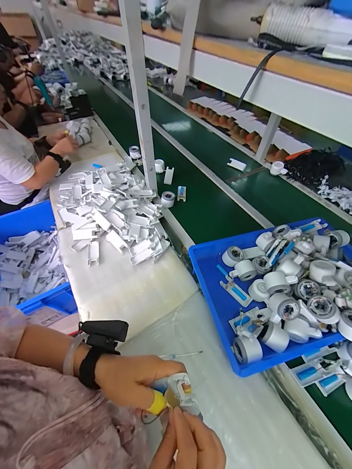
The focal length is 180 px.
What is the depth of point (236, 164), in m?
1.028
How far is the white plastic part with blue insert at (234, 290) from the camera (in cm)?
58.8
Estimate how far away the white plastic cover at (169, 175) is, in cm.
95.9
